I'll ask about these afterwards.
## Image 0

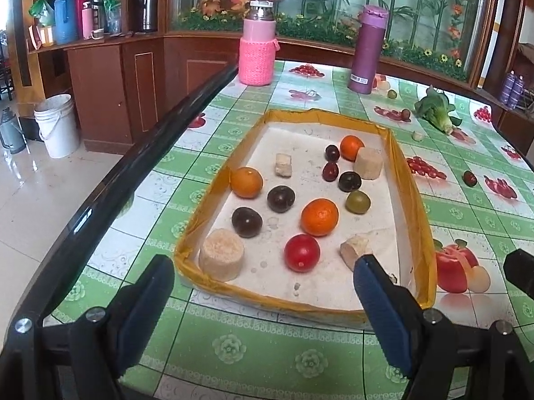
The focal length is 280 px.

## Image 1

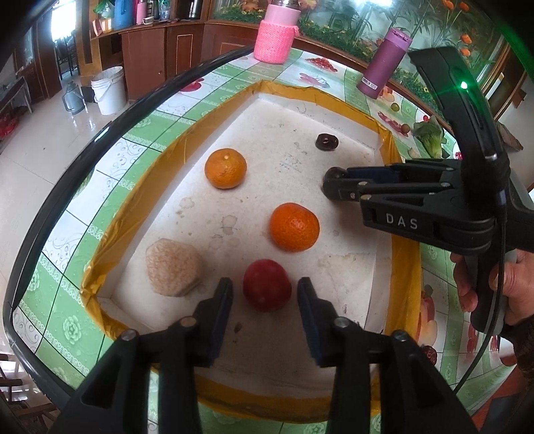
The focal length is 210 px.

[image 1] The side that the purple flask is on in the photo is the right.
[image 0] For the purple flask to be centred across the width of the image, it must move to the left.
